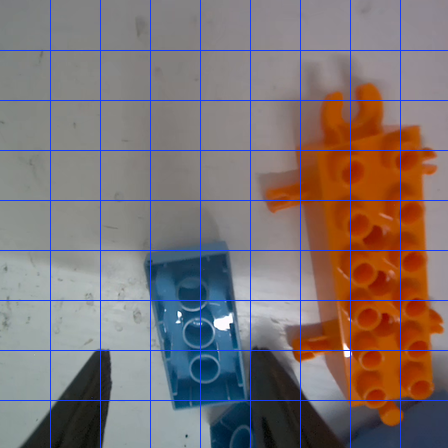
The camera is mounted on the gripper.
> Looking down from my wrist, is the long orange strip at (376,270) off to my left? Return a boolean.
False
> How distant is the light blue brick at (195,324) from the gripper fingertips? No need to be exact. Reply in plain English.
My estimate: 2 cm.
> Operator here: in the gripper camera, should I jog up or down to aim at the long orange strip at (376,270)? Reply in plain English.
Up, in the camera frame.
